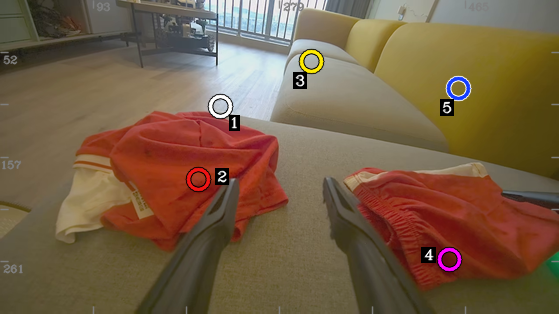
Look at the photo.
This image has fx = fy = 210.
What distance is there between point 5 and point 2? 0.918 metres.
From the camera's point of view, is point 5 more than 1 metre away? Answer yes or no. No.
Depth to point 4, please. 0.183 metres.
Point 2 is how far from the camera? 0.202 metres.
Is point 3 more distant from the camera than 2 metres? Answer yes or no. No.
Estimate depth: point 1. 1.397 metres.
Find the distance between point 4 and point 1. 1.408 metres.
